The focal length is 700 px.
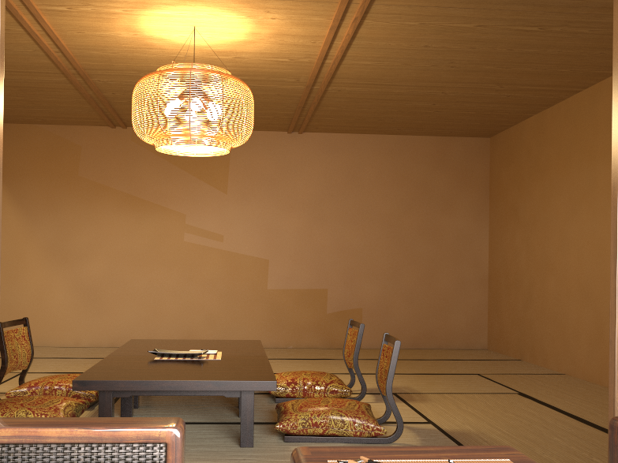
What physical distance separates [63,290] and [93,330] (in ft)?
1.82

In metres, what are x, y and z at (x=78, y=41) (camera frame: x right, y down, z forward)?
(-1.63, -1.34, 4.97)

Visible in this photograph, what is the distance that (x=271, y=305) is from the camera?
8013mm

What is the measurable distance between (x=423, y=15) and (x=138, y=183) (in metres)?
4.45

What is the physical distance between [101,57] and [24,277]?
11.2ft

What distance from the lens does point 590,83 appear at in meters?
5.98

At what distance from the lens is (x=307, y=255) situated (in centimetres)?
809

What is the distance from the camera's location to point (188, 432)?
12.5 ft

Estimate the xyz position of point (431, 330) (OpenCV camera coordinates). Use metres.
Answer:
(1.43, 1.16, 8.20)

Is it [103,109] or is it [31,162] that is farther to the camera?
[31,162]

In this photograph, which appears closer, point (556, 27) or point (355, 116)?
point (556, 27)

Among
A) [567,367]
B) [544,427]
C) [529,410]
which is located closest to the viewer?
[544,427]

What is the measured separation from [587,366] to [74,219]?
5.49 m

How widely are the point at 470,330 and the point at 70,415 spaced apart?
18.3 feet

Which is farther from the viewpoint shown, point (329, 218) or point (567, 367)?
point (329, 218)

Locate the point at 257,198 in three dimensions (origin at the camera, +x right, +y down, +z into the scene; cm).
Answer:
(-59, -38, 806)

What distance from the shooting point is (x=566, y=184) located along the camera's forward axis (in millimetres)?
6457

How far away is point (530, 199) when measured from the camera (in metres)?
7.20

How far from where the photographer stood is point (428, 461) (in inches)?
58.6

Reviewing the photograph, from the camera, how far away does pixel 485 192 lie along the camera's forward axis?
8357mm

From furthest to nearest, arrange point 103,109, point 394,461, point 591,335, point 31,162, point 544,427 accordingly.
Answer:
point 31,162 → point 103,109 → point 591,335 → point 544,427 → point 394,461

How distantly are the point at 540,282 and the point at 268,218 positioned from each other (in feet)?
9.95

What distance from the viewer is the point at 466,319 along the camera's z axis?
8253mm
